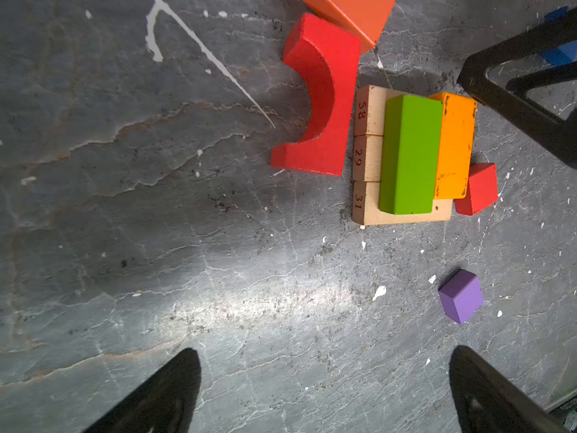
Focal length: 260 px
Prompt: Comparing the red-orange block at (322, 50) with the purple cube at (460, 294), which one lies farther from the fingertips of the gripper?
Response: The purple cube

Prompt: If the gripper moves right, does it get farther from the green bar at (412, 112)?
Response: No

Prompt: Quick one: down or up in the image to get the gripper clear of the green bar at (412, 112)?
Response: Down

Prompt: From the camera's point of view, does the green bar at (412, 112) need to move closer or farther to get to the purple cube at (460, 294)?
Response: Farther

